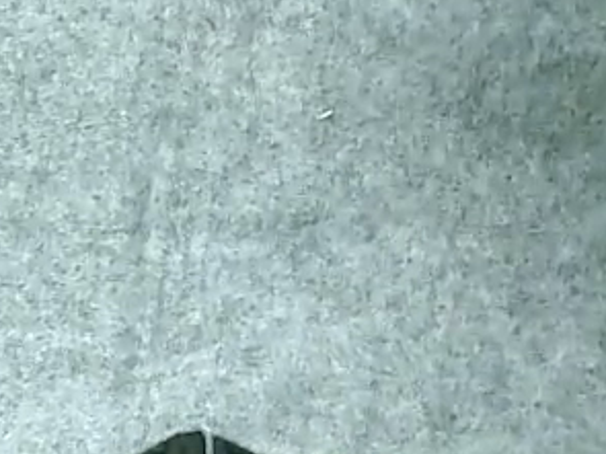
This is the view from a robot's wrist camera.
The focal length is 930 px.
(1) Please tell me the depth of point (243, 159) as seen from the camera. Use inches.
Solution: 8.5 inches
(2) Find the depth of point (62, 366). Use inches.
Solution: 8.7 inches
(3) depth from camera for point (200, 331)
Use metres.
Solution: 0.220 metres
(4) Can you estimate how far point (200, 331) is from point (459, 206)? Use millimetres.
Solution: 67 millimetres
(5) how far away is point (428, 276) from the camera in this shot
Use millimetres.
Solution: 218 millimetres
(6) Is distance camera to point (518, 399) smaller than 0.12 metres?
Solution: no
